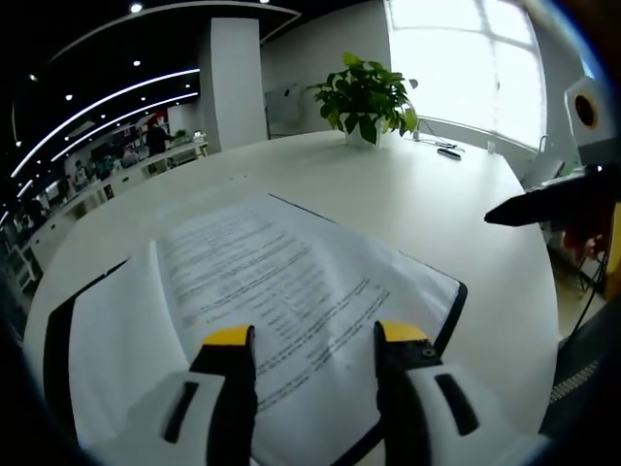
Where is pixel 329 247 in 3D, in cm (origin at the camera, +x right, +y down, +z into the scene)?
(1.5, 1.3, 19.2)

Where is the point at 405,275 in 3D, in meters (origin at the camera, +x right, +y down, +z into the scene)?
(0.072, 0.033, 0.146)

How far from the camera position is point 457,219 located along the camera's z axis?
0.782ft

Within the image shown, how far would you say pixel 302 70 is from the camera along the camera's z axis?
236.9 centimetres

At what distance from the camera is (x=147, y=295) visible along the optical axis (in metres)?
0.14

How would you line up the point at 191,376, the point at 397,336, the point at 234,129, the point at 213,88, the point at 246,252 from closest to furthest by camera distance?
the point at 191,376 → the point at 397,336 → the point at 246,252 → the point at 213,88 → the point at 234,129

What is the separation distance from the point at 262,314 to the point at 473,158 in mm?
994

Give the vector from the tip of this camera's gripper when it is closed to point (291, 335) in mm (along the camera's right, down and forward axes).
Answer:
(-17, 5, 0)

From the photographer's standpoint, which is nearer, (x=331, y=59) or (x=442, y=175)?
(x=442, y=175)

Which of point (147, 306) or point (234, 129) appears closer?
point (147, 306)

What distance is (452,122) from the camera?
147.4 cm

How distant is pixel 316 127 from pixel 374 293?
2.96 meters

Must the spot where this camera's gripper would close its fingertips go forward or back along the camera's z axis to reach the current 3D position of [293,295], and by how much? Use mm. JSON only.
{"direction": "forward", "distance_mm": 29}

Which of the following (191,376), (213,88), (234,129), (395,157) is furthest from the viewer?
(234,129)

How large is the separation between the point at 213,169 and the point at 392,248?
1.885 ft

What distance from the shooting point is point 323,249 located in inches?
7.45

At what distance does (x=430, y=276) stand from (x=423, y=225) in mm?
107

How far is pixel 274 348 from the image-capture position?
10.9 centimetres

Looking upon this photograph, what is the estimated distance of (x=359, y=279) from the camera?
0.15 m

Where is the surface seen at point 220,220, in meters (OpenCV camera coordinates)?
(-0.122, -0.016, 0.252)

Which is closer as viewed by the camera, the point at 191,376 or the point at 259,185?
the point at 191,376

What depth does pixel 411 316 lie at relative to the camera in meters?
0.12

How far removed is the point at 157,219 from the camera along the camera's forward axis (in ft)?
0.99

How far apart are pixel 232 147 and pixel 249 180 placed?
8.035ft

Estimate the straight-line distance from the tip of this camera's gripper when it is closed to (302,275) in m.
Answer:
0.06

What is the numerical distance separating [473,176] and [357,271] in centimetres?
52.5

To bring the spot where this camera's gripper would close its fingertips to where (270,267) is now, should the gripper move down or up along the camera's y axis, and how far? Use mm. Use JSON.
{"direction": "up", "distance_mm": 29}
